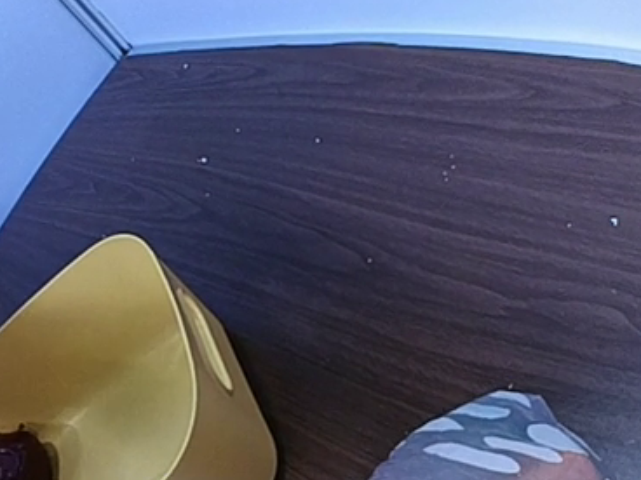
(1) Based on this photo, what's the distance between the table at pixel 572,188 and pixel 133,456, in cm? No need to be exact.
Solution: 40 cm
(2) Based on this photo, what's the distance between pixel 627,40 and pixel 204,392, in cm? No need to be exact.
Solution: 43 cm
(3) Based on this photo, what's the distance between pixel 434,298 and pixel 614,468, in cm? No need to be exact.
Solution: 17 cm
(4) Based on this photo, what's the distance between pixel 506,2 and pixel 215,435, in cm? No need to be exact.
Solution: 43 cm
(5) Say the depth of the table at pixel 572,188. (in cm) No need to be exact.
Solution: 40 cm
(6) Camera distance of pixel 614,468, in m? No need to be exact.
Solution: 0.29 m
